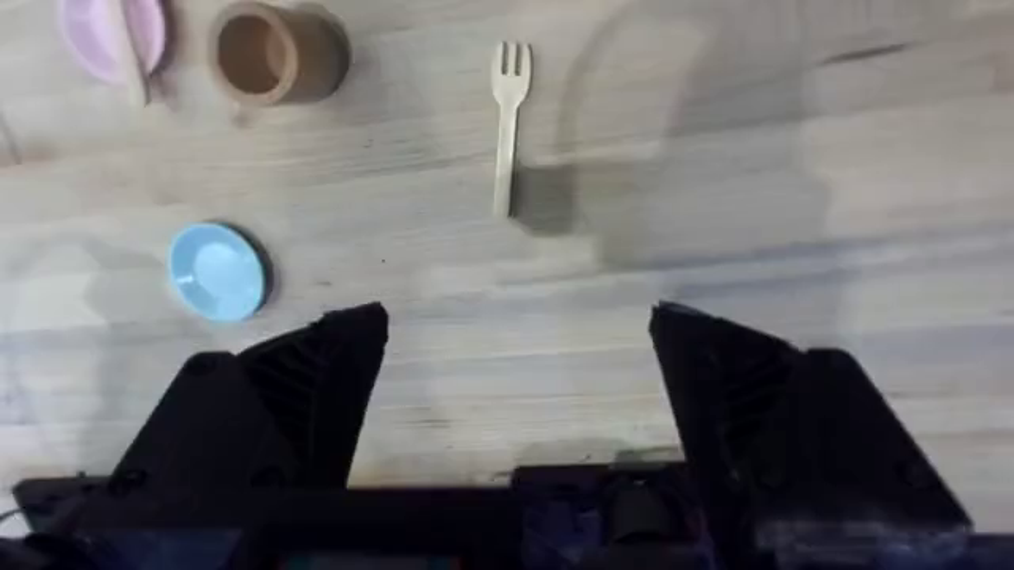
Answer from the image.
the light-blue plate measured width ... 8.2 cm.
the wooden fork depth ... 37.7 cm.
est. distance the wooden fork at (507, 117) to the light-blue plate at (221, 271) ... 25.5 cm.
